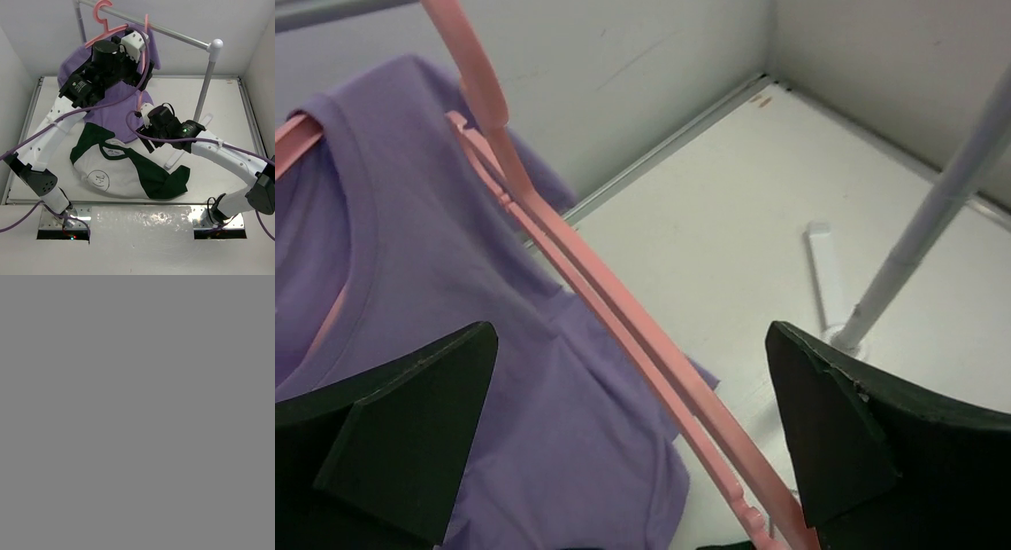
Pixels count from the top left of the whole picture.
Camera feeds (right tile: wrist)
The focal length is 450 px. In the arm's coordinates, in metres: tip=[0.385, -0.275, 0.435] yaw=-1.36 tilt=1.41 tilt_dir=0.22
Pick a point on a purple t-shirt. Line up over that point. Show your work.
Purple t-shirt: at (426, 253)
Going straight down, the gripper lands at: (627, 330)
Gap right in the picture ≈ -0.192 m
Gap up in the picture ≈ 0.144 m
Picture right, in the arm's axes = (cos(yaw), sin(yaw)) = (cos(-1.36), sin(-1.36)) = (0.209, -0.978)
Picture up, in the arm's axes = (-sin(yaw), cos(yaw)) = (0.978, 0.209)
Move = gap right × picture right + gap up × picture up = -0.192 × (0.209, -0.978) + 0.144 × (0.978, 0.209) = (0.101, 0.218) m
Target = tip + move = (0.385, -0.275) + (0.101, 0.218) = (0.486, -0.057) m
Length of the move = √(0.101² + 0.218²) = 0.240 m
Lined up before the move (within 0.02 m)? 0.240 ≥ 0.02, so no
